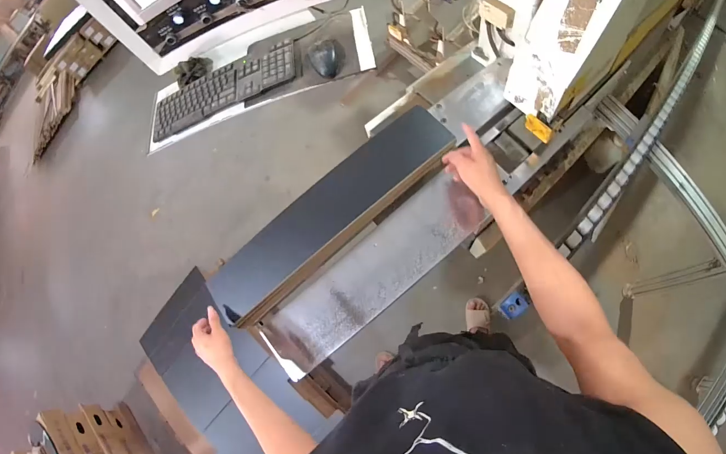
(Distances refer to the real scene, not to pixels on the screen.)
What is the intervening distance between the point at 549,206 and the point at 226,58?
1.736 metres

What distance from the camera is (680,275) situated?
3.495 ft

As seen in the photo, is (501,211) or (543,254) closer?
(543,254)

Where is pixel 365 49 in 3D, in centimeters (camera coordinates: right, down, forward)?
(-0.1, -38.0, 65.8)

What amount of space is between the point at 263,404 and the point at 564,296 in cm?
46.2

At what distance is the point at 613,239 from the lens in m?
1.378

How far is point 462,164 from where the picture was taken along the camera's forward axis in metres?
0.525

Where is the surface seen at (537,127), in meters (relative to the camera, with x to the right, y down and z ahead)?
(0.345, -0.201, 0.594)

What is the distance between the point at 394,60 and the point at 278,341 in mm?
1657

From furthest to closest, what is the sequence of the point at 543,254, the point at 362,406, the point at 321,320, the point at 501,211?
1. the point at 321,320
2. the point at 501,211
3. the point at 543,254
4. the point at 362,406

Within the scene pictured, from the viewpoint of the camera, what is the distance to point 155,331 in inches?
54.43

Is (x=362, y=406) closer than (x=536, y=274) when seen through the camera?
Yes

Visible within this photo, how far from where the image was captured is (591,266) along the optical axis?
56.75 inches

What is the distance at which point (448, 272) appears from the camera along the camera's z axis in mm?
1563

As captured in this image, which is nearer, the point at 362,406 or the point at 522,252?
the point at 362,406

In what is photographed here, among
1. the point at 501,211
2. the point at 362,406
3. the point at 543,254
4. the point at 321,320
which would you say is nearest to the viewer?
the point at 362,406

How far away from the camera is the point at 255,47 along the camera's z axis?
2.424 feet

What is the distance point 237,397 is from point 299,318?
226 mm

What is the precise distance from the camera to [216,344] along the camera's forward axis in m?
0.519

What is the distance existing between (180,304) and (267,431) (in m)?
1.164

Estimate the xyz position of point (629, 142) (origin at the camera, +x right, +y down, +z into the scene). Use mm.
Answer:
(735, -241, 707)

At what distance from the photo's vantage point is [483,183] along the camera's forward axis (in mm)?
493

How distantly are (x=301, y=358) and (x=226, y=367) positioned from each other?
0.598 feet
